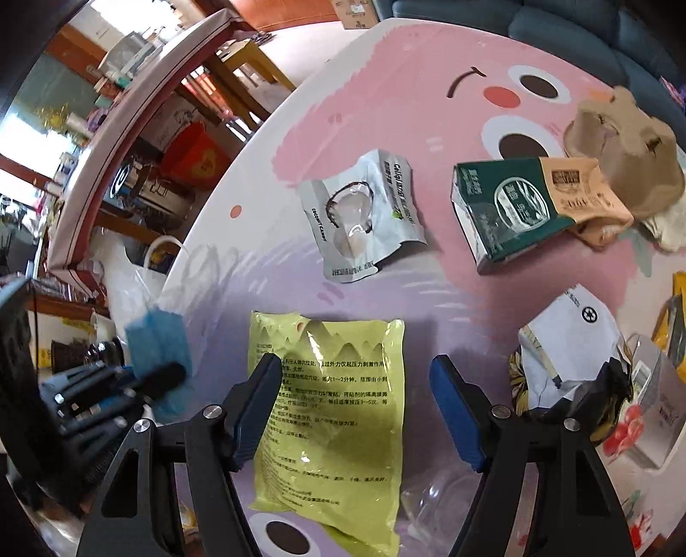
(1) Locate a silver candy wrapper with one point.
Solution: <365, 218>
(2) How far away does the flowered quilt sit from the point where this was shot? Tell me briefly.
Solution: I can't spot any flowered quilt.
